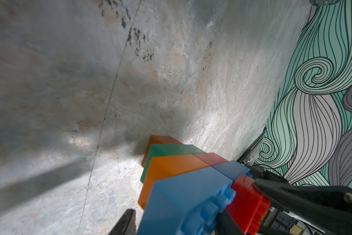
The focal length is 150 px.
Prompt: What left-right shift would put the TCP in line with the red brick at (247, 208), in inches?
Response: 2.0 inches to the right, roughly.

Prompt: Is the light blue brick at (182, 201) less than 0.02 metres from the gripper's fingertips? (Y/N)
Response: N

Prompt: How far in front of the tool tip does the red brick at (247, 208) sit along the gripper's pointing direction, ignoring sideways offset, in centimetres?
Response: The red brick at (247, 208) is 0.5 centimetres ahead.

